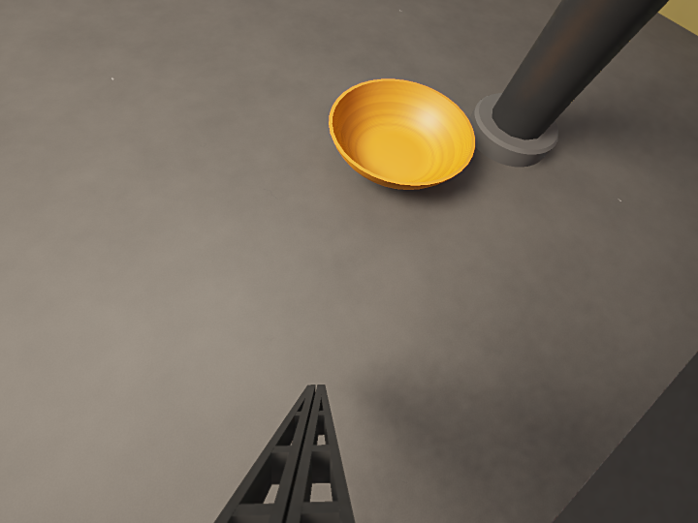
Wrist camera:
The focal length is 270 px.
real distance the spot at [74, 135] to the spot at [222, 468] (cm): 30.6
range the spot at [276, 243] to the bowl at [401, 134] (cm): 17.3
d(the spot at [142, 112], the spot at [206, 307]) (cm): 21.5
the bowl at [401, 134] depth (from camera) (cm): 27.6
